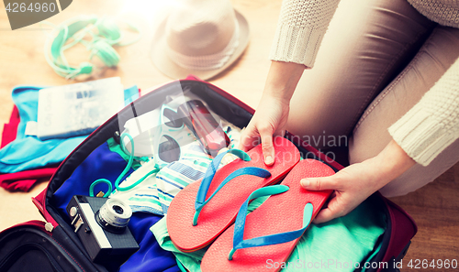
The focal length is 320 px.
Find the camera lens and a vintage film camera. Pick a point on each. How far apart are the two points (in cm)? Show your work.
Camera lens: pixel (114, 215), depth ≈ 43.9 cm
Vintage film camera: pixel (103, 227), depth ≈ 44.8 cm
Difference in the image plane ≈ 2.7 cm
Depth difference = 44.8 − 43.9 = 0.9 cm
Straight-line distance = √(difference in the image plane² + depth difference²) = √(2.7² + 0.9²) = 2.8 cm
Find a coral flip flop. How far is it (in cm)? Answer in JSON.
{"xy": [269, 224], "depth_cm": 46.9}
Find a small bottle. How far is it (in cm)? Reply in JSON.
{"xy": [204, 126], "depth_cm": 58.5}
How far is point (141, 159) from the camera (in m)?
0.579
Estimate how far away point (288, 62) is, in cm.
51.2
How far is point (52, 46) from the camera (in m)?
0.827
